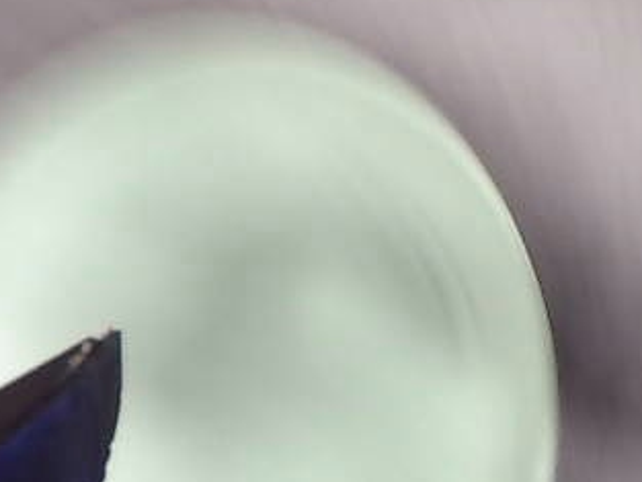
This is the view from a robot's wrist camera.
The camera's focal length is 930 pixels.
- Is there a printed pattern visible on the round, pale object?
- No, its surface looks plain, with only soft shading and faint curved lines.
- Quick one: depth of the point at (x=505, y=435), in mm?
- It's roughly 254 mm from the lens.
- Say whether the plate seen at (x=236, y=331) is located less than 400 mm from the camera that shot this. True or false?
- True
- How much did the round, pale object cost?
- The photo doesn't show what it cost, so I can't tell.
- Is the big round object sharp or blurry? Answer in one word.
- Blurry
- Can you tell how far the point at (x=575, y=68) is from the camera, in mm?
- It's 270 mm away.
